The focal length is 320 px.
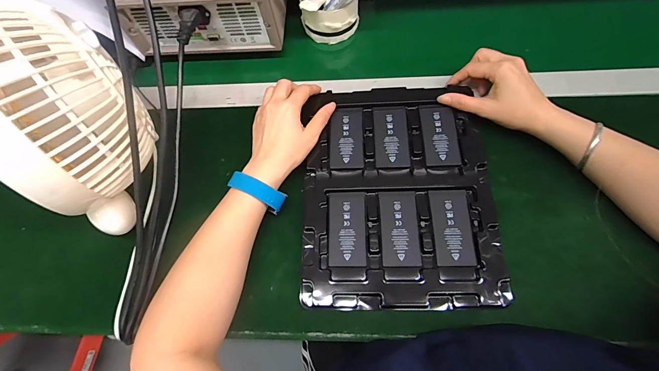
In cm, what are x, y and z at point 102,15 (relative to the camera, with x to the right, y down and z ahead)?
(-30.4, -22.7, 43.4)

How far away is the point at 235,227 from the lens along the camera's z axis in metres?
0.34

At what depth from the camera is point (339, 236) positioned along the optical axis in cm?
37.4

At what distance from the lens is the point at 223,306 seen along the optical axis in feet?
1.10

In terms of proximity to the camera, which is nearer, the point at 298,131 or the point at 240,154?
the point at 298,131

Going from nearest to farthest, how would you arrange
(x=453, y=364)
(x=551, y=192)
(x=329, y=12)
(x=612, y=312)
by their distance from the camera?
(x=453, y=364), (x=612, y=312), (x=551, y=192), (x=329, y=12)

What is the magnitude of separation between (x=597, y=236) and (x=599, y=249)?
1.4cm

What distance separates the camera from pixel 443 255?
0.36 meters

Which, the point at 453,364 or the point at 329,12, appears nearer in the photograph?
the point at 453,364

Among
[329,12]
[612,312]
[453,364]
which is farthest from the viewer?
[329,12]

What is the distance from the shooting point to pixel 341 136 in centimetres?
41.9

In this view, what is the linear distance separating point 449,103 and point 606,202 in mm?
209

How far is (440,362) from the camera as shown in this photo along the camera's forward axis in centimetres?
29.4

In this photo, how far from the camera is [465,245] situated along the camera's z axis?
35.8cm

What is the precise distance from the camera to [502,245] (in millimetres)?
367

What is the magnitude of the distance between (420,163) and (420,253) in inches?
4.35

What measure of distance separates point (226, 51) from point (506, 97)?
38.3 centimetres

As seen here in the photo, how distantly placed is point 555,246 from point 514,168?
0.10 metres

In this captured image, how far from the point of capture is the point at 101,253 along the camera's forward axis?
400 mm

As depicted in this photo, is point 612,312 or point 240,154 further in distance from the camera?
point 240,154

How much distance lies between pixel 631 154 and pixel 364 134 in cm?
28.9

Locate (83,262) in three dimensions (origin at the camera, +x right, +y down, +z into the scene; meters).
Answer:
(-0.304, 0.094, 0.399)

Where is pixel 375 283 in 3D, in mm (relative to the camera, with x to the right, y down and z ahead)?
(50, 108, 355)
